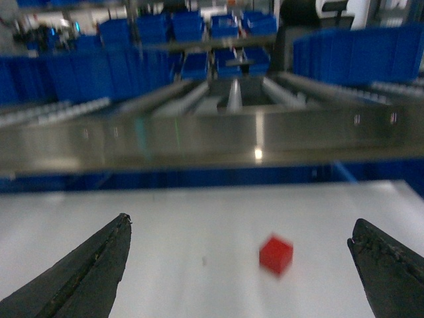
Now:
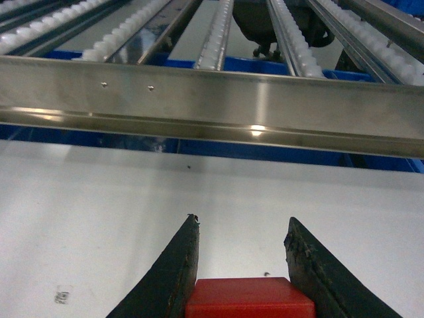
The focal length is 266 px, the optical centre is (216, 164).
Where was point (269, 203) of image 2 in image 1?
[211, 205]
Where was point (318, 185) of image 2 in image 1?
[254, 191]
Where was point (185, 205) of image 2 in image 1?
[145, 212]
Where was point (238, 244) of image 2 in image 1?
[182, 233]
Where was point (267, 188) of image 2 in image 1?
[211, 196]
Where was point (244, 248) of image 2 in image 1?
[186, 236]
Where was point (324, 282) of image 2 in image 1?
on the gripper
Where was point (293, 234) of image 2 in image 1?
on the gripper
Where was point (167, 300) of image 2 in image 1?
on the gripper
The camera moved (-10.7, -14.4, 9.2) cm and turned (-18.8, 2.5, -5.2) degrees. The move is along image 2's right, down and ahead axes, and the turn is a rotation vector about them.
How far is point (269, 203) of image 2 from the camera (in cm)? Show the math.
Same point in image 1: (211, 205)
Lens distortion: small
With the camera's turn undone = (211, 205) rotated by (18.8, -2.5, 5.2) degrees = (200, 116)
Parallax in y = 116 - 203 = -87 px
Pixels from centre = 116 - 164 = -48 px
Depth = (focal length × move down - pixels from centre × move ahead) / parallax = (266 × (-14.4) - (-48) × 9.2) / (-87) = (-3830.4 - (-441.6)) / (-87) = -3388.8 / (-87) = 39.0 cm
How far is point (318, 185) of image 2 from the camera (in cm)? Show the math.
Same point in image 1: (254, 191)
Lens distortion: small
With the camera's turn undone = (254, 191) rotated by (18.8, -2.5, 5.2) degrees = (244, 106)
Parallax in y = 106 - 185 = -79 px
Pixels from centre = 106 - 164 = -58 px
Depth = (focal length × move down - pixels from centre × move ahead) / parallax = (266 × (-14.4) - (-58) × 9.2) / (-79) = (-3830.4 - (-533.6)) / (-79) = -3296.8 / (-79) = 41.7 cm
